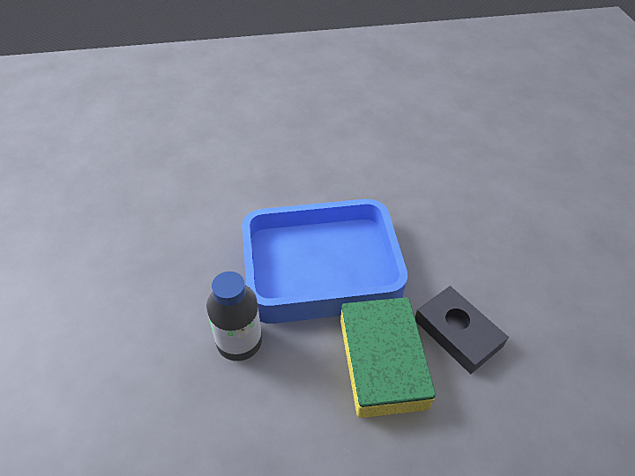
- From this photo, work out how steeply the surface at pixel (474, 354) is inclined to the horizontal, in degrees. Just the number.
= 0
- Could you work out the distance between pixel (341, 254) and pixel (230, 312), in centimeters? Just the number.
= 18
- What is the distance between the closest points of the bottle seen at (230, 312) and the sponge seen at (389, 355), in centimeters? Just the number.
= 9
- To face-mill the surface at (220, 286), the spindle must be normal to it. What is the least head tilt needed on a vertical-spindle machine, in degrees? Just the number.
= 0
